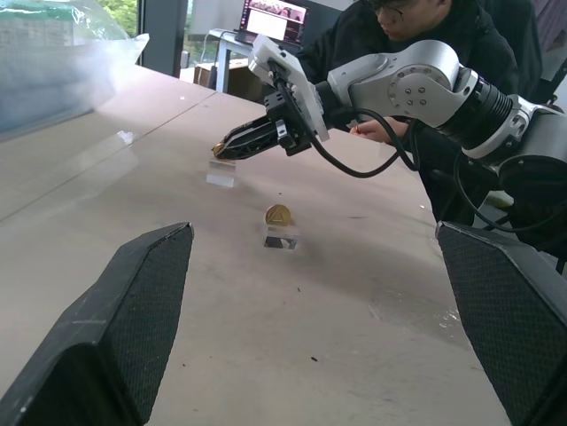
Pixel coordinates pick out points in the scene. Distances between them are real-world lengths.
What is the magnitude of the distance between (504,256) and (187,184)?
330mm

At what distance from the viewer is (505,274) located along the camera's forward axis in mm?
71

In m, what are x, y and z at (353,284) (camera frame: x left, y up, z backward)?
(-0.058, -0.060, -0.300)

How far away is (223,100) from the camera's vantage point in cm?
61.7

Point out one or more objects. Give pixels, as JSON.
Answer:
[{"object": "clear plastic holder", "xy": [281, 238]}]

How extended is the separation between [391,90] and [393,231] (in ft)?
0.525

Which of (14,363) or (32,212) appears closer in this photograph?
(14,363)

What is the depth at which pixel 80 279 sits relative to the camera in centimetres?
23.1

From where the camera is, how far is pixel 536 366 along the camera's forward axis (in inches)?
2.47

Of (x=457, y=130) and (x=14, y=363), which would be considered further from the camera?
(x=457, y=130)

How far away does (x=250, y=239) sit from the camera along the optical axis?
313 millimetres

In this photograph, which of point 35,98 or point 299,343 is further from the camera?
point 35,98

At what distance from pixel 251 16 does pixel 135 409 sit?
167.5cm

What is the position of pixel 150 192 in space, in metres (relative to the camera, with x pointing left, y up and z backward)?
(0.131, 0.021, -0.336)

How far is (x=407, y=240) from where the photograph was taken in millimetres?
384

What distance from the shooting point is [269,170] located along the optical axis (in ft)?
1.432

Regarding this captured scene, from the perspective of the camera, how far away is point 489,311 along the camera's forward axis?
76mm

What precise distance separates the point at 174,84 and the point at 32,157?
34.3 cm
